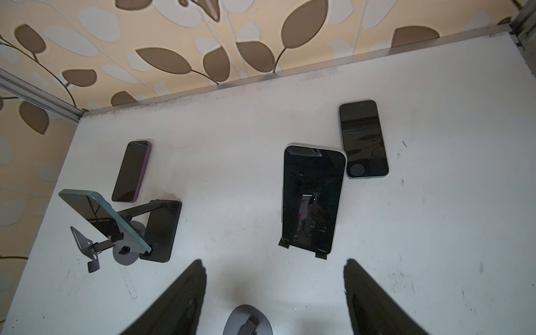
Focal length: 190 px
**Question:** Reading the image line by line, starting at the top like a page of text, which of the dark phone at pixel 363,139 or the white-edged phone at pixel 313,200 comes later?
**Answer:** The white-edged phone

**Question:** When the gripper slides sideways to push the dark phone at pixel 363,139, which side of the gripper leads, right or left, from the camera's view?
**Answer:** Right

